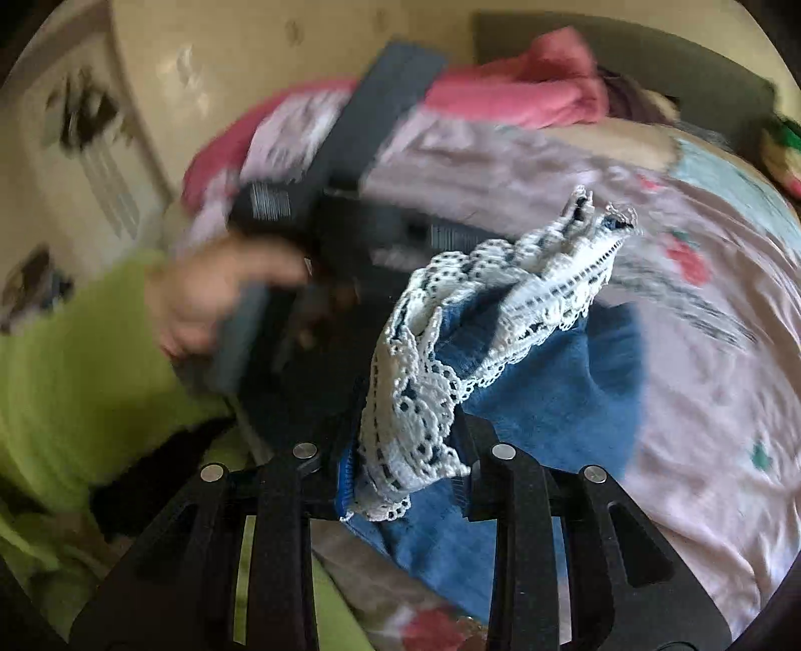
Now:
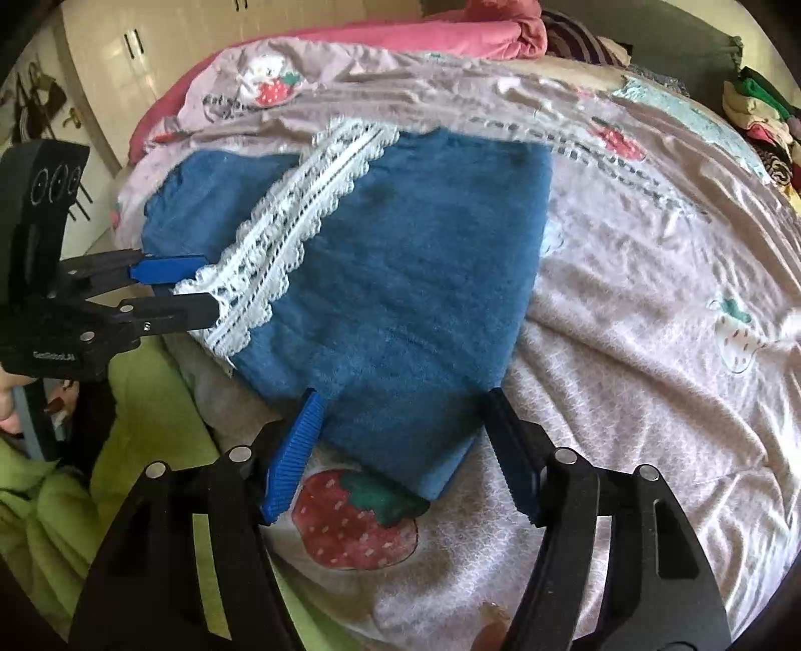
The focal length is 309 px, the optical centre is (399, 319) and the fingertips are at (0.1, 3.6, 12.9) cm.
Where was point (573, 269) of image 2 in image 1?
[644, 448]
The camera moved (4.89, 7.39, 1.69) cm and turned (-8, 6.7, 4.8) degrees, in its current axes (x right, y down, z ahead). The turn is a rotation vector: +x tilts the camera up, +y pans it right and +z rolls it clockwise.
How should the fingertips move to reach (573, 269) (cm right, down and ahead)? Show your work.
Match in image 1: (644, 448)
Lens distortion: too large to triangulate
Depth ≈ 14.2 cm
Right of the camera ≈ 9.1 cm
Down from the camera ≈ -2.6 cm
From the fingertips = (right, down, depth) − fingertips = (9.1, -2.6, 14.2) − (0.1, 3.6, 12.9) = (9.0, -6.2, 1.3) cm
Between the fingers? no
